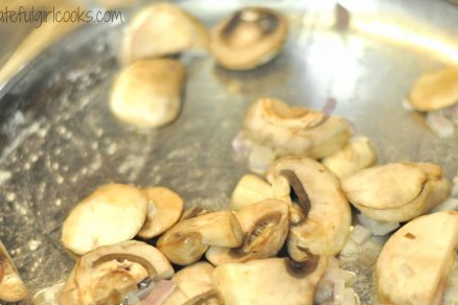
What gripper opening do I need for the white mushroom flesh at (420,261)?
About 2.3cm.
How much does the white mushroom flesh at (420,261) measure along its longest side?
I'd put the white mushroom flesh at (420,261) at 3.6cm.
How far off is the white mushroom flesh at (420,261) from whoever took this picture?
Looks like 42.6cm.
